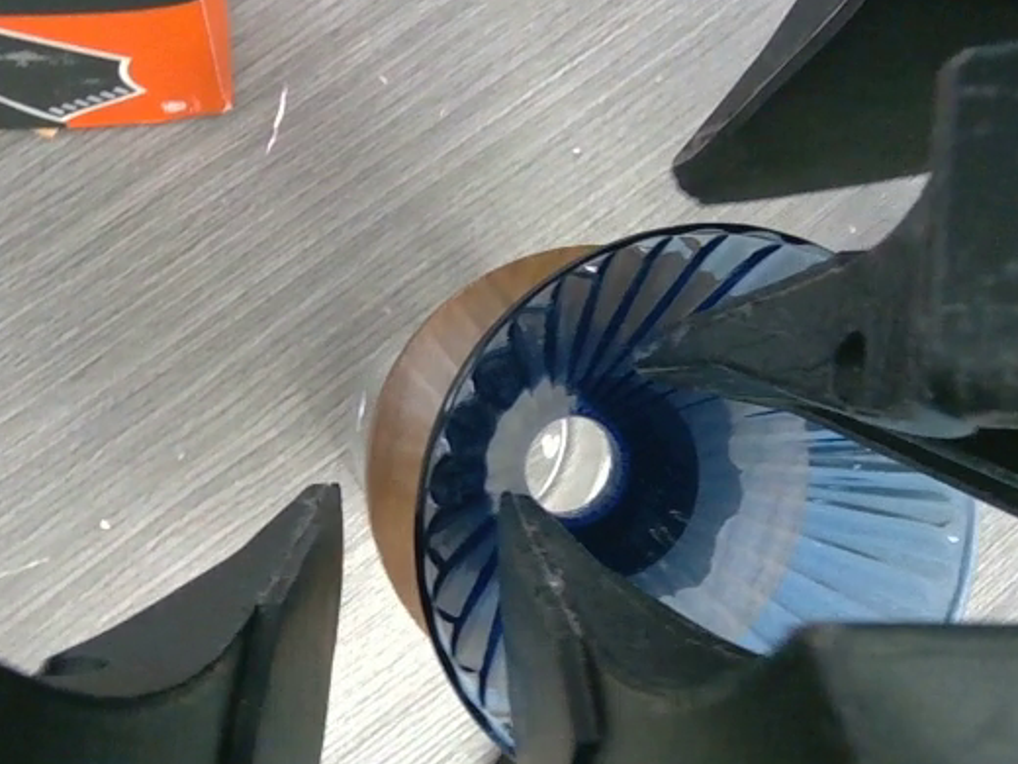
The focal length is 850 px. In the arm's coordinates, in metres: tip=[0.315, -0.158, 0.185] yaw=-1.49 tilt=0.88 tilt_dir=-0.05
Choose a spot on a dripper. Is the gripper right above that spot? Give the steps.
Dripper: pixel (758, 573)
Going straight down, the gripper lands at: (416, 500)
Error right in the image ≈ 0.070 m
Error up in the image ≈ -0.018 m
Image right, in the arm's axes = (cos(yaw), sin(yaw)) = (cos(-1.49), sin(-1.49)) = (0.081, -0.997)
Image up, in the arm's axes = (-sin(yaw), cos(yaw)) = (0.997, 0.081)
Move = error right * image right + error up * image up = 0.070 * (0.081, -0.997) + (-0.018) * (0.997, 0.081) = (-0.012, -0.071) m
Goal = tip + move = (0.315, -0.158) + (-0.012, -0.071) = (0.303, -0.229) m
Distance to move = sqrt((-0.012)^2 + (-0.071)^2) = 0.072 m
Lined up (within 0.02 m)? 0.072 >= 0.02, so no
